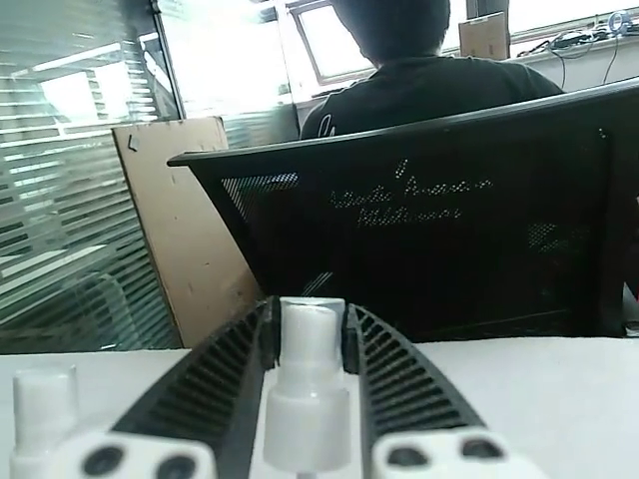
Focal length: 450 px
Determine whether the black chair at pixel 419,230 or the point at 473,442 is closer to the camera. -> the point at 473,442
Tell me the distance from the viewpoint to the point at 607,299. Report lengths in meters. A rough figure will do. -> 0.51m
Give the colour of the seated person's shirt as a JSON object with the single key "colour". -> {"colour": "black"}
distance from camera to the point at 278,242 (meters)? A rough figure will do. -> 0.56m
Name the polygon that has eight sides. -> An octagon
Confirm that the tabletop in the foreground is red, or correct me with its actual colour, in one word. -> White
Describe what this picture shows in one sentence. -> A gripper with ribbed dark fingers is around a white bottle-like object at a pale table, with a person seen from behind in a mesh-backed chair near a window.
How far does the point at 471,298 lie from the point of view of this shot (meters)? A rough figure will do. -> 0.55m
